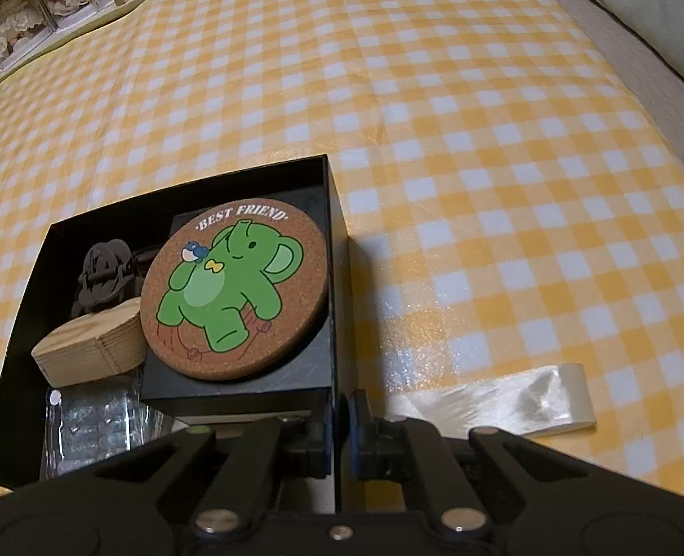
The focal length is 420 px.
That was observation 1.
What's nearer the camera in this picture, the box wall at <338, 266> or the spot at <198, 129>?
the box wall at <338, 266>
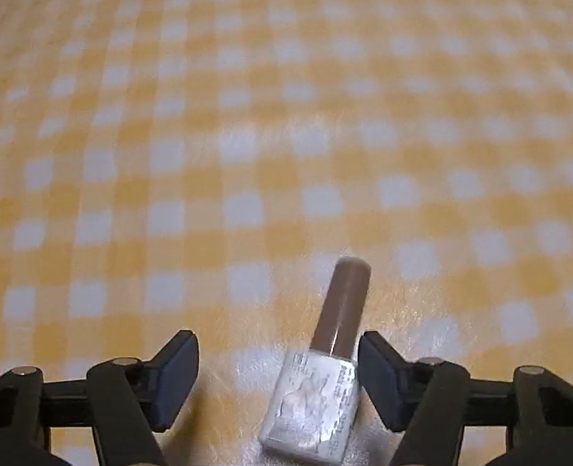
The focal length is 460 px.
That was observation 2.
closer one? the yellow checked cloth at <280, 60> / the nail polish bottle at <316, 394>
the nail polish bottle
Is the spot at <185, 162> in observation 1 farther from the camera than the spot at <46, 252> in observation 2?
yep
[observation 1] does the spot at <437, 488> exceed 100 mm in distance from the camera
nope
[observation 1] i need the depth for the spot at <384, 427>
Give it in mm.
around 97 mm
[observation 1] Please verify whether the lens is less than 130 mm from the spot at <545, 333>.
nope
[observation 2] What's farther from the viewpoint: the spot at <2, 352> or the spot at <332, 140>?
the spot at <332, 140>
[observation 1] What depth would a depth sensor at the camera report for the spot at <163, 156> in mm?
around 340 mm
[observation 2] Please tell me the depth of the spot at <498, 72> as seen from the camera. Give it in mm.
around 277 mm
